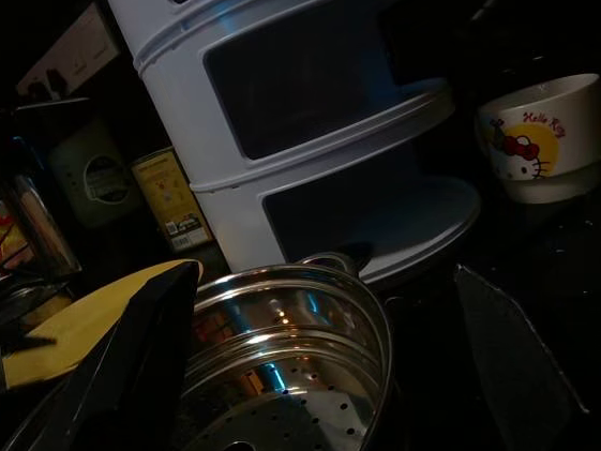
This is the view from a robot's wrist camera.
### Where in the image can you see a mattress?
not visible

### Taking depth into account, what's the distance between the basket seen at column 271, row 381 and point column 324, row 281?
0.062m

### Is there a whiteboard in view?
nope

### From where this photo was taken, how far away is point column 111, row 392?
0.065m

